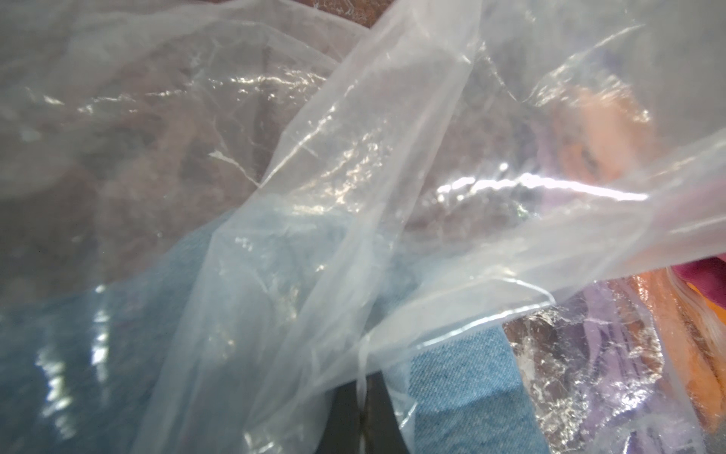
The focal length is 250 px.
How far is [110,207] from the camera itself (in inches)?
3.72

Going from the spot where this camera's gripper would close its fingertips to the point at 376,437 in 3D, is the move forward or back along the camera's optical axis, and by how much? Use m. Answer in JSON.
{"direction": "back", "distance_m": 0.034}

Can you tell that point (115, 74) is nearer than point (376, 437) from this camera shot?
No

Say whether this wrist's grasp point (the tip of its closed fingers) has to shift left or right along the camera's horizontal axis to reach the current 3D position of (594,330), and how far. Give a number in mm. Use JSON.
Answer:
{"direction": "right", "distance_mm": 173}

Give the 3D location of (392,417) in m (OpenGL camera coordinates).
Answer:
(0.008, -0.047, -0.066)

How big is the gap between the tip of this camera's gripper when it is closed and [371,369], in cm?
1.1

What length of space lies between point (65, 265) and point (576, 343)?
0.281 meters

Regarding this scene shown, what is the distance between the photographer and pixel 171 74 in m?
0.114

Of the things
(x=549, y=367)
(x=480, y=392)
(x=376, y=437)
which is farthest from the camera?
(x=549, y=367)

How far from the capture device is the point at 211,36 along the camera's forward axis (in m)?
0.125

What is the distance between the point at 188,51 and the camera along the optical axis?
11.9 centimetres

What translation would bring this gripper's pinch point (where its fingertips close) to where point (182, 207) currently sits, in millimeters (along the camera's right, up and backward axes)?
(-74, 57, -10)

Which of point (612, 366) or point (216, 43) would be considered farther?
point (612, 366)

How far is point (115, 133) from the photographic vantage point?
100mm

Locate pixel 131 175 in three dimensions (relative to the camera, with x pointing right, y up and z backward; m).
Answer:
(-0.091, 0.019, -0.100)

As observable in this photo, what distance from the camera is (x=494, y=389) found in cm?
11.1

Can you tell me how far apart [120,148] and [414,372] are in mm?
147

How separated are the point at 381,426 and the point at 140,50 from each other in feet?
0.537

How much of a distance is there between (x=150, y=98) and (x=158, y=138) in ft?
0.057

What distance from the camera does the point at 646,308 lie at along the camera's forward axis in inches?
7.67

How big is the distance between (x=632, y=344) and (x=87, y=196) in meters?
0.332

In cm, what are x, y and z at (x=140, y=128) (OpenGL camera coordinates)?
(-9.1, 3.8, -10.5)

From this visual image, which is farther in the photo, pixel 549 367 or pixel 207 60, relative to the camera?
pixel 549 367

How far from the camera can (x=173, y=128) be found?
110mm

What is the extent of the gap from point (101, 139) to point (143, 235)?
3.9cm

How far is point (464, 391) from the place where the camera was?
109 millimetres

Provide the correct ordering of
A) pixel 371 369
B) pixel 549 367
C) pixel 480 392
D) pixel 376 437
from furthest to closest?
pixel 549 367, pixel 480 392, pixel 371 369, pixel 376 437
